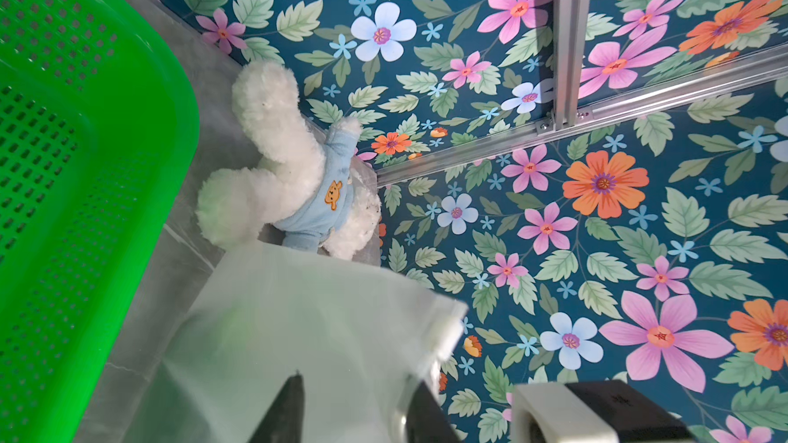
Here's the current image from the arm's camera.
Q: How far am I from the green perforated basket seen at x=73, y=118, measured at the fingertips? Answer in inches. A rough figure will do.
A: It measures 12 inches.
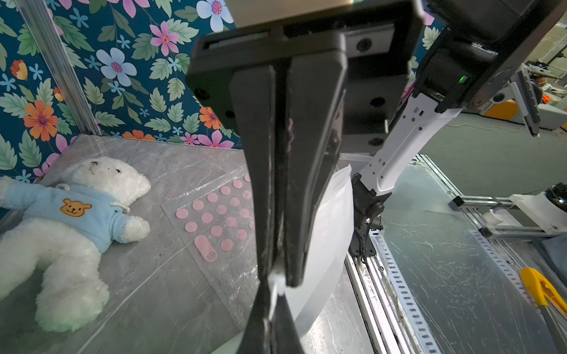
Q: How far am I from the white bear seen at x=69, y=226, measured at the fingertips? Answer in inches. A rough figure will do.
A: It measures 16 inches.
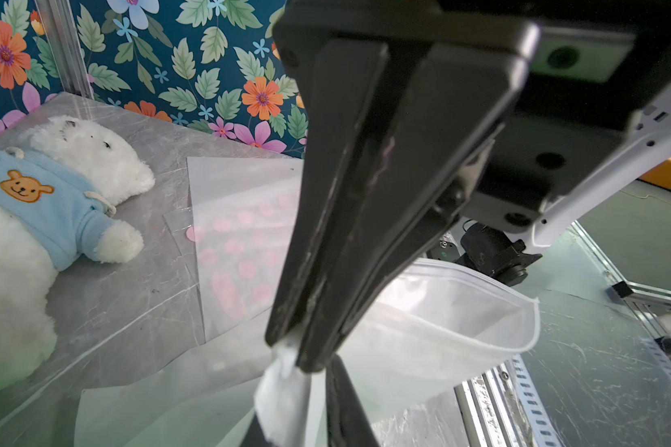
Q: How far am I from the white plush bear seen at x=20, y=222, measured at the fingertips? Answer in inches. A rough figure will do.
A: It measures 13 inches.
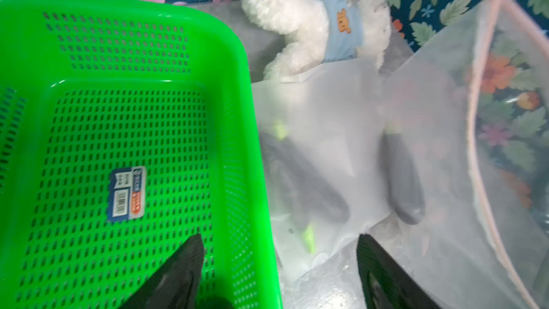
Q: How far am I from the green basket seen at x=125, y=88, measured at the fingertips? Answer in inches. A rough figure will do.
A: It measures 12 inches.
